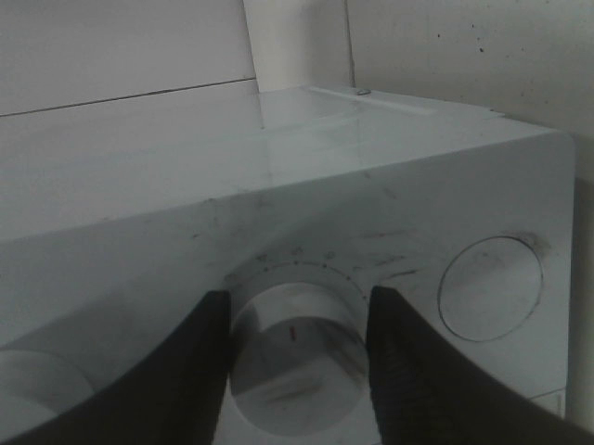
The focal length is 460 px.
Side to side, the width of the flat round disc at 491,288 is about 4 centimetres.
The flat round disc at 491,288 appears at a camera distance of 14 centimetres.
